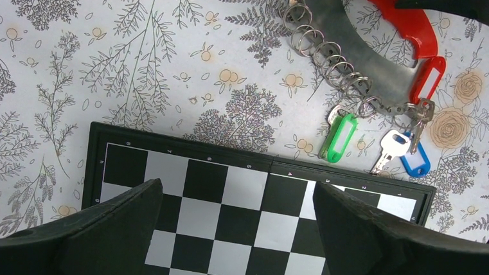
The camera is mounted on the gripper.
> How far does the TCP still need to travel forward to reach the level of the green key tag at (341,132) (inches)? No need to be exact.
4 in.
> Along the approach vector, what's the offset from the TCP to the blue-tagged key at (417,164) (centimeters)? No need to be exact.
8 cm.
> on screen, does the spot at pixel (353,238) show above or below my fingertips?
Below.
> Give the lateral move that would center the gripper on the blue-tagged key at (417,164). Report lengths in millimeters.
Right: 178 mm.
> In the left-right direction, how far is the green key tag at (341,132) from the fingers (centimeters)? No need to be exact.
Right: 10 cm.
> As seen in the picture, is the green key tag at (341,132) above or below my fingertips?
Above.
